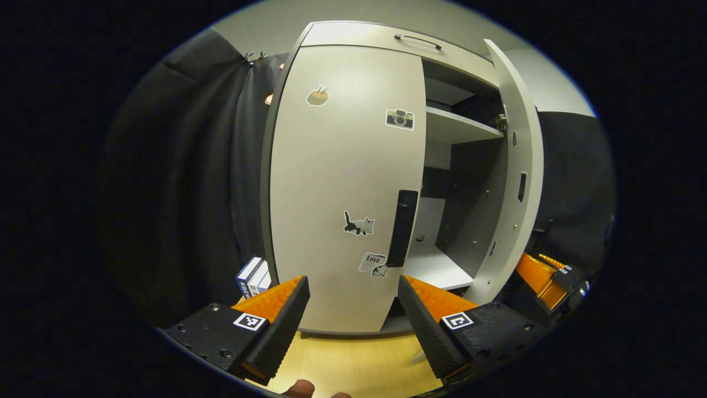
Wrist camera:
### What's the camera depth reading for the cat at (358, 224)? Measure in cm. Leave out the unit.
27.7

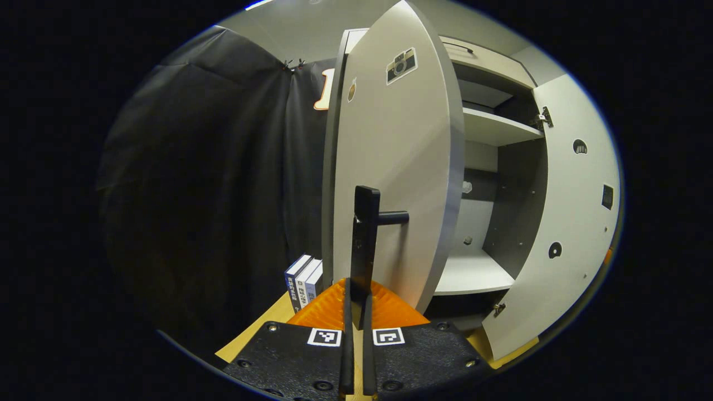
### What's the camera depth reading for pixel (399, 323)? Measure in cm. Leave out the unit.
6.7

